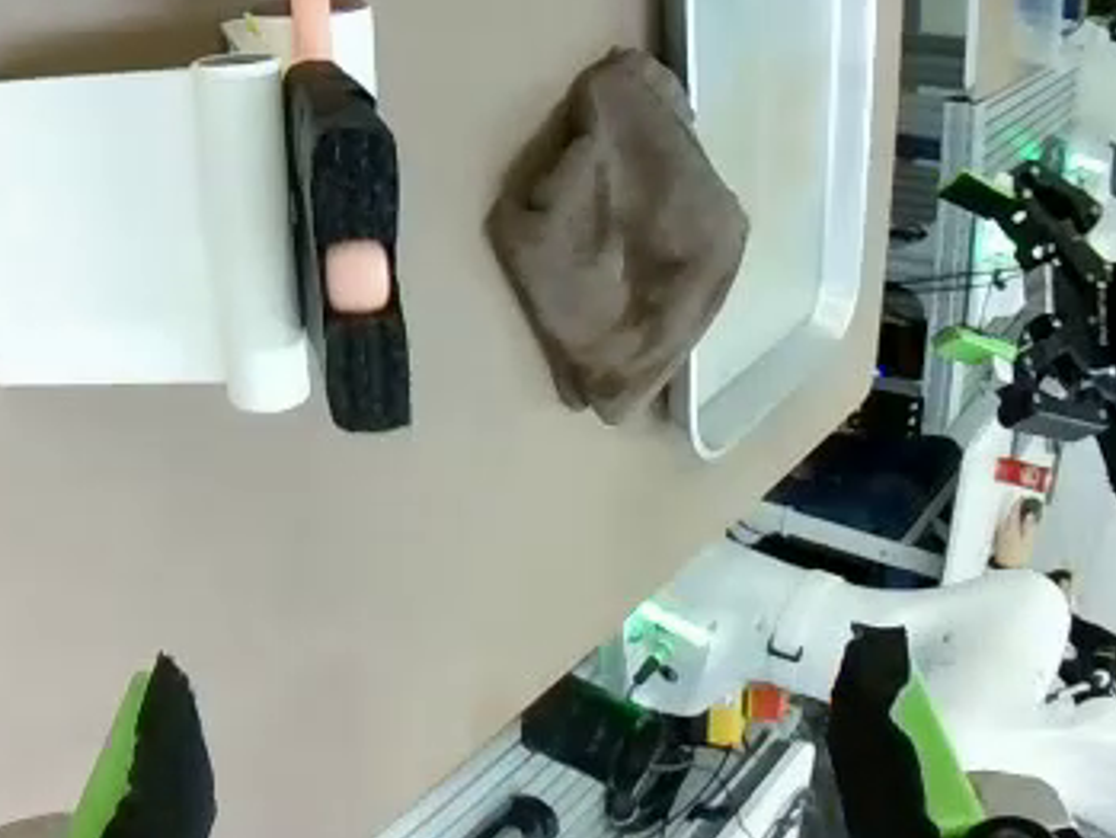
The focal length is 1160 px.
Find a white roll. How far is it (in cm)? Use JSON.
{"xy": [238, 87], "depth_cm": 31.8}
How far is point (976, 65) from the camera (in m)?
1.702
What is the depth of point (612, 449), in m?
0.702
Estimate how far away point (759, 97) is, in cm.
76.0
